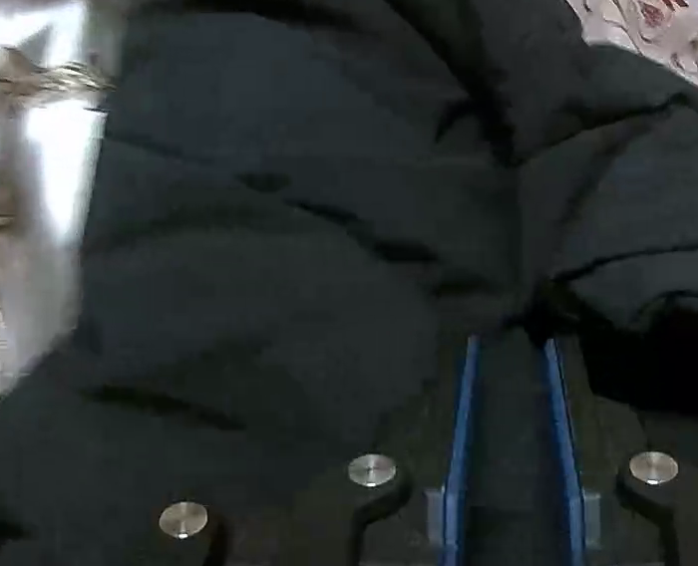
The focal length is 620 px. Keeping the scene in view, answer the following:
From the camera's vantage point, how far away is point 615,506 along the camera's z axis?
0.073 m

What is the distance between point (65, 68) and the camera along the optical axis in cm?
23.1

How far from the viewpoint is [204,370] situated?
0.143 m

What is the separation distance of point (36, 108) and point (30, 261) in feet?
0.234

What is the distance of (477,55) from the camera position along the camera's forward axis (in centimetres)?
18.5

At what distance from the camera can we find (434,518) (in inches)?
3.01

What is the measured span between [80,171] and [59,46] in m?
0.066

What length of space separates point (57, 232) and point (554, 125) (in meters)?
0.168

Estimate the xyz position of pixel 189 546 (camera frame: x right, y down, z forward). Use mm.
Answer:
(-22, 34, 74)

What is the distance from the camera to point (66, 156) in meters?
0.213

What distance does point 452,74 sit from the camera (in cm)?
19.2

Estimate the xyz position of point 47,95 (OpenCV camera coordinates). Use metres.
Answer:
(-0.127, -0.069, 0.222)

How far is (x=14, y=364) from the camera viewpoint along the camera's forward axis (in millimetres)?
162

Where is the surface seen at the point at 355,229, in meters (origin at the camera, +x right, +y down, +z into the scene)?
(0.002, -0.014, 0.167)

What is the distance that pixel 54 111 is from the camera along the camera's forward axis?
8.69 inches
